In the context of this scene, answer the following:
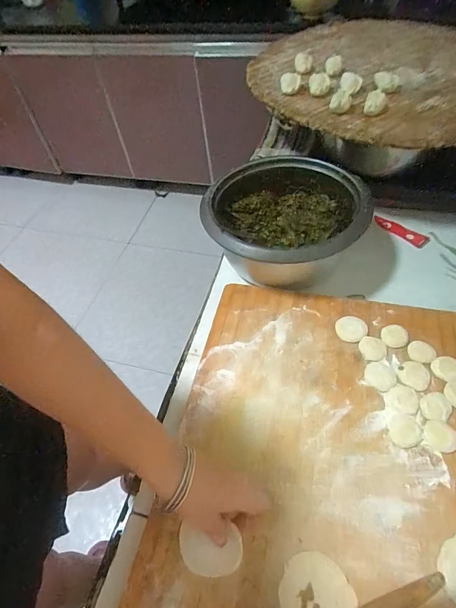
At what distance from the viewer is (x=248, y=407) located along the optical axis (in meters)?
0.466

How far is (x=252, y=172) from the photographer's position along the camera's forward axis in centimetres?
64.3

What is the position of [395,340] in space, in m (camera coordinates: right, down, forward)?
(0.225, 0.049, 0.494)

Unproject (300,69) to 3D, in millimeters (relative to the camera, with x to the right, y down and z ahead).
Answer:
(133, -432, 676)

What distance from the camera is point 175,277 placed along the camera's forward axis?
5.447ft

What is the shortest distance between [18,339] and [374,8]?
54.90 inches

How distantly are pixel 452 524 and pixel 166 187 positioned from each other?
6.097 ft

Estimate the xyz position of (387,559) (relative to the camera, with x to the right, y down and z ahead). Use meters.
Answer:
(0.155, 0.249, 0.358)

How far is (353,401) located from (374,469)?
0.079 metres

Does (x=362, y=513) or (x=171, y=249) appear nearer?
(x=362, y=513)

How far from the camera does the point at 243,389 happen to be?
48.1 cm

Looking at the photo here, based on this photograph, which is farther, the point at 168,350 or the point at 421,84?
the point at 168,350

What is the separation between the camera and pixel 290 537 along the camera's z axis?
0.376m

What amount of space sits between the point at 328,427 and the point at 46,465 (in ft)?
1.248

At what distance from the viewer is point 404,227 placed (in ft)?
2.184

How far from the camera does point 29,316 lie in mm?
306

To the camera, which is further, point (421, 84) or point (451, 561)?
point (421, 84)

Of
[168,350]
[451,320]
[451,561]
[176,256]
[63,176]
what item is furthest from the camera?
[63,176]

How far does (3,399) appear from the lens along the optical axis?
19.95 inches

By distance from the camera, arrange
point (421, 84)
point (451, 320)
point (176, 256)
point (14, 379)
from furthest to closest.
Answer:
point (176, 256), point (421, 84), point (451, 320), point (14, 379)

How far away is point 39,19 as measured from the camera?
1.451m

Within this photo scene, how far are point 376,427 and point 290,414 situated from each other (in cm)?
10.1

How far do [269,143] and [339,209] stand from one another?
0.249m
